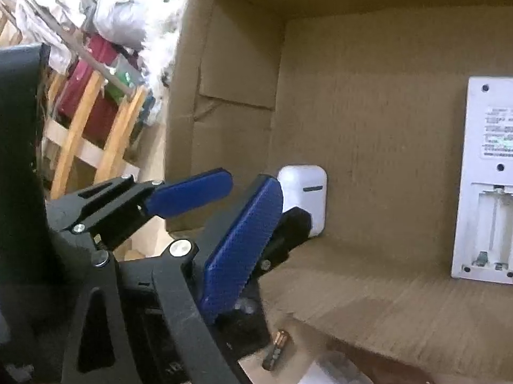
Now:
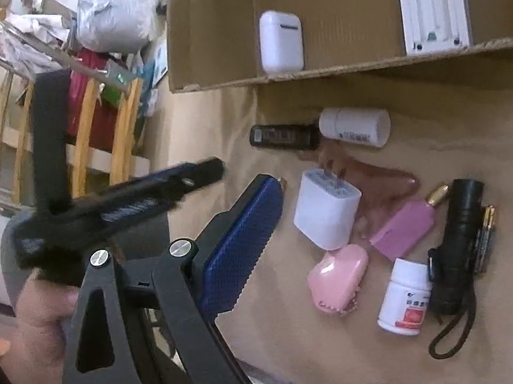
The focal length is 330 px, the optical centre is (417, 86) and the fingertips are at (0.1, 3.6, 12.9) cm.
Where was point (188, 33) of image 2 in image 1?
[188, 168]
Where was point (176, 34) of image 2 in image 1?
[174, 168]
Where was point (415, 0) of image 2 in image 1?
[475, 217]
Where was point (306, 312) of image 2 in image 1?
out of view
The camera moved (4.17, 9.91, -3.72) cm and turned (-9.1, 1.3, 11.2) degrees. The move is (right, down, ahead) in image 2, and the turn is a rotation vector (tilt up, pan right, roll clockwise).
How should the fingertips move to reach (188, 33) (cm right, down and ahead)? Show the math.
Same point in image 1: (188, 168)
Lens distortion: too large to triangulate
Estimated depth: about 22.5 cm
Right of the camera: about -19.2 cm
Down from the camera: about -4.5 cm
From the fingertips = (right, down, depth) - fingertips = (-19.2, -4.5, 22.5) - (0.1, 3.6, 12.9) = (-19.3, -8.1, 9.6) cm
Would the fingertips close on that exact spot? no
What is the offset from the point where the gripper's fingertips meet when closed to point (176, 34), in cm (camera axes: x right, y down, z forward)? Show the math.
Same point in image 1: (174, 168)
Lens distortion: too large to triangulate
Estimated depth: about 21.3 cm
Right of the camera: about -19.6 cm
Down from the camera: about -4.2 cm
From the fingertips = (right, down, depth) - fingertips = (-19.6, -4.2, 21.3) - (0.1, 3.6, 12.9) = (-19.7, -7.8, 8.4) cm
Would the fingertips close on that exact spot? no
